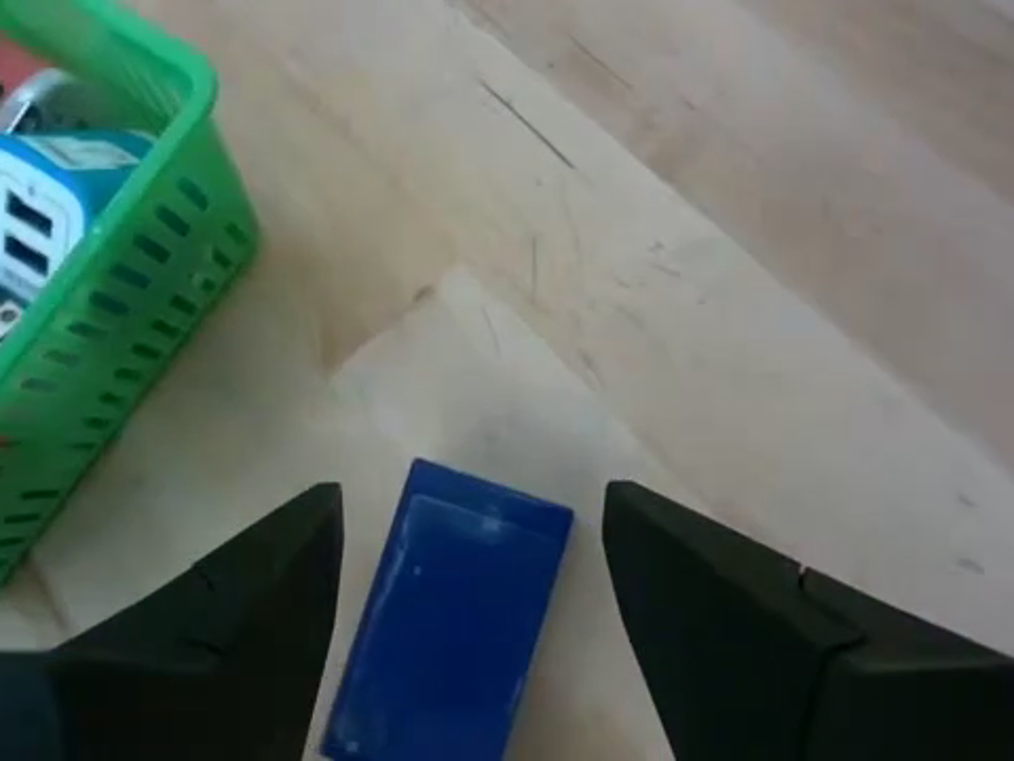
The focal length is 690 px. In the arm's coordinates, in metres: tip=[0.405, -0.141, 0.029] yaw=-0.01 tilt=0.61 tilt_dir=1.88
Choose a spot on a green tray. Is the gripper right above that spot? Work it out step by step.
Green tray: at (96, 318)
Going straight down, the gripper lands at: (496, 513)
Gap right in the picture ~ -0.075 m
Gap up in the picture ~ 0.037 m
Picture right, in the arm's axes = (cos(yaw), sin(yaw)) = (cos(-0.01), sin(-0.01)) = (1.000, -0.010)
Picture up, in the arm's axes = (-sin(yaw), cos(yaw)) = (0.010, 1.000)
Move = gap right * picture right + gap up * picture up = -0.075 * (1.000, -0.010) + 0.037 * (0.010, 1.000) = (-0.075, 0.038) m
Goal = tip + move = (0.405, -0.141) + (-0.075, 0.038) = (0.330, -0.103) m
Length of the move = sqrt((-0.075)**2 + 0.038**2) = 0.084 m
Lined up (within 0.02 m)? 0.084 >= 0.02, so no
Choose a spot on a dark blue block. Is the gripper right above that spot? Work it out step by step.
Dark blue block: at (453, 614)
Going straight down, the gripper lands at: (496, 513)
Gap right in the picture ~ -0.009 m
Gap up in the picture ~ -0.019 m
Picture right, in the arm's axes = (cos(yaw), sin(yaw)) = (cos(-0.01), sin(-0.01)) = (1.000, -0.010)
Picture up, in the arm's axes = (-sin(yaw), cos(yaw)) = (0.010, 1.000)
Move = gap right * picture right + gap up * picture up = -0.009 * (1.000, -0.010) + (-0.019) * (0.010, 1.000) = (-0.009, -0.019) m
Goal = tip + move = (0.405, -0.141) + (-0.009, -0.019) = (0.396, -0.160) m
Length of the move = sqrt((-0.009)**2 + (-0.019)**2) = 0.021 m
Lined up (within 0.02 m)? 0.021 >= 0.02, so no
